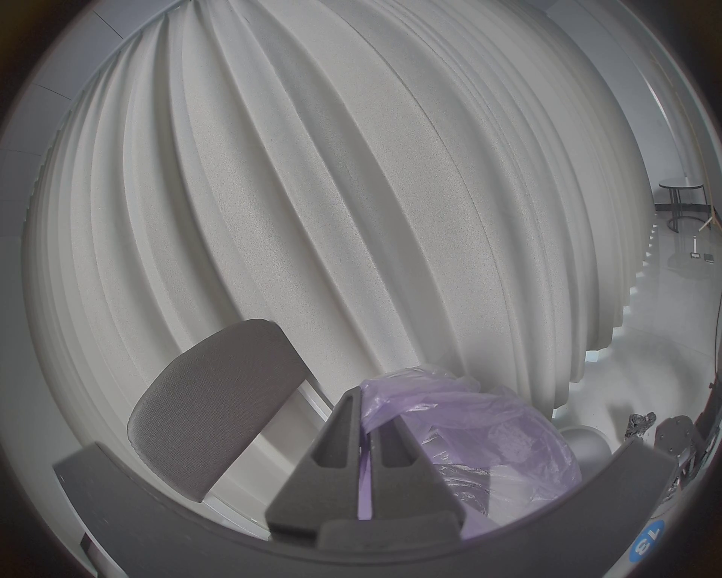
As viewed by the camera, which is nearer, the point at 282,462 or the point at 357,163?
the point at 357,163

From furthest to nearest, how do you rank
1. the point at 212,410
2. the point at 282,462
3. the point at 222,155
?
the point at 282,462 > the point at 222,155 > the point at 212,410

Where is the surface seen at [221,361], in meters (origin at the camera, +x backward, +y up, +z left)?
(-0.308, -0.135, 0.266)

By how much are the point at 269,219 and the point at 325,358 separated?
1.087 feet

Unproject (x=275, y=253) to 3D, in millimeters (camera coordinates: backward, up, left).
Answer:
(-380, 77, 178)

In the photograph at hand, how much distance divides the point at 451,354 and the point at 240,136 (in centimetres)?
74.5

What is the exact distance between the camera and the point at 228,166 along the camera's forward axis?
1.086 feet

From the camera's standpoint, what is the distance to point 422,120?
0.970ft

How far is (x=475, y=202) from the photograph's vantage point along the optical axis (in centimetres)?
38.7

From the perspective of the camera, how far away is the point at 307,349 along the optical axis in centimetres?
42.5

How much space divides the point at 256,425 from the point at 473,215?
1.926ft

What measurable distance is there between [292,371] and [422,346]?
295 millimetres

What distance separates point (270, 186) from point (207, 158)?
0.174 m

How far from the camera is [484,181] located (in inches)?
13.87

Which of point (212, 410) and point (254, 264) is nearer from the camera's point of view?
point (212, 410)

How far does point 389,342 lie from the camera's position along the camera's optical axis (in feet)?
1.301

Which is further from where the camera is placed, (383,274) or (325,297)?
(325,297)

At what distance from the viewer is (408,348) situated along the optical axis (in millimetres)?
362

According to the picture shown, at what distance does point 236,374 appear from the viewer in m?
0.319

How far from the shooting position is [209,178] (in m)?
0.325

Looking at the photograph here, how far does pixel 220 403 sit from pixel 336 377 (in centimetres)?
26.0

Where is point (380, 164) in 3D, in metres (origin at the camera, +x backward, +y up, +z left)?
(-0.380, 0.275, -0.043)

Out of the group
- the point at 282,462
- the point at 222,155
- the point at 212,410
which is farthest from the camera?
the point at 282,462
